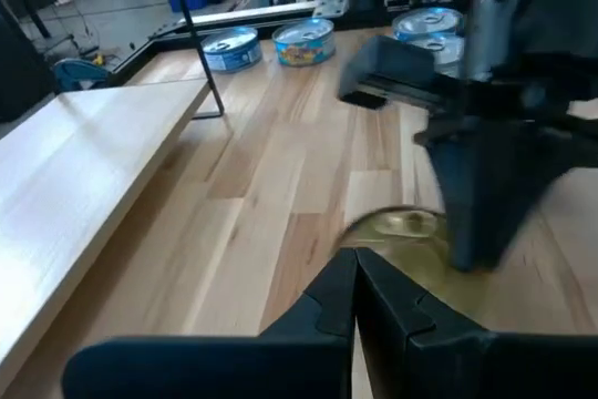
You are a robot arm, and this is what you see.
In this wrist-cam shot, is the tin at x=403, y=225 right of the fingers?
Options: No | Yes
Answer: Yes
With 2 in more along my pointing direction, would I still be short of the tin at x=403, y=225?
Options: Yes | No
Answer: Yes
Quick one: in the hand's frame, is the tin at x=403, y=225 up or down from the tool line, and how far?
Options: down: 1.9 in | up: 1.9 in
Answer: down: 1.9 in
